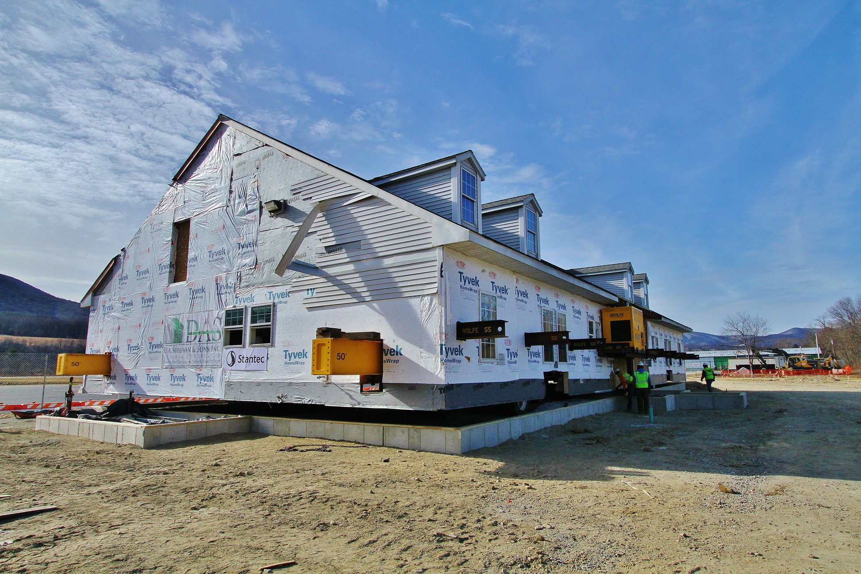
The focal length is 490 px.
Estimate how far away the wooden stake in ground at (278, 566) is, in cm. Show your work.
Edge pixels: (259, 569), (296, 562)
Real span ≈ 31.4 cm
Span in the image = sqrt((296 - 259)^2 + (569 - 562)^2) = 38 px
Depth = focal length * real span / span in the image = 490 * 31.4 / 38 = 404.9 cm
